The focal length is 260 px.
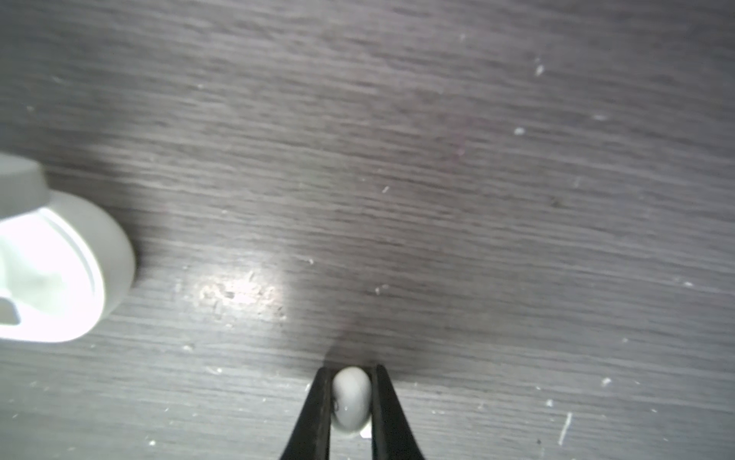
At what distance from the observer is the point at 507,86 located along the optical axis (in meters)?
0.068

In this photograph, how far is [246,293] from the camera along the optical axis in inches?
3.43

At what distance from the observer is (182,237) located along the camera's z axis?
81 mm

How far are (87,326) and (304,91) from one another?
0.085m

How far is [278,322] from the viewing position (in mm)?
90

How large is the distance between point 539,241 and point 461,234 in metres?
0.025

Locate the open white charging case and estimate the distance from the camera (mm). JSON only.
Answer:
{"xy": [59, 270], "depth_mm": 65}

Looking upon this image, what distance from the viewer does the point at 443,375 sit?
0.097m

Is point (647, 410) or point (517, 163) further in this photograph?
point (647, 410)

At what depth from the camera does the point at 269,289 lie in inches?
3.41

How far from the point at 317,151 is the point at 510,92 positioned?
5.4 cm

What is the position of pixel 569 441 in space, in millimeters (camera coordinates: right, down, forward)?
(90, 80, 106)

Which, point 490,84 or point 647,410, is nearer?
point 490,84

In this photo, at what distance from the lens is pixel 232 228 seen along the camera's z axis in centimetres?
8.0

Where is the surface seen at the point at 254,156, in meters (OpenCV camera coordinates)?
(-0.028, -0.020, 0.074)

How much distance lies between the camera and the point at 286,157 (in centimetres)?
7.4

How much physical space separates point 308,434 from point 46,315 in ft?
0.246

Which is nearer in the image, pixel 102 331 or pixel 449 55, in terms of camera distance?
pixel 449 55
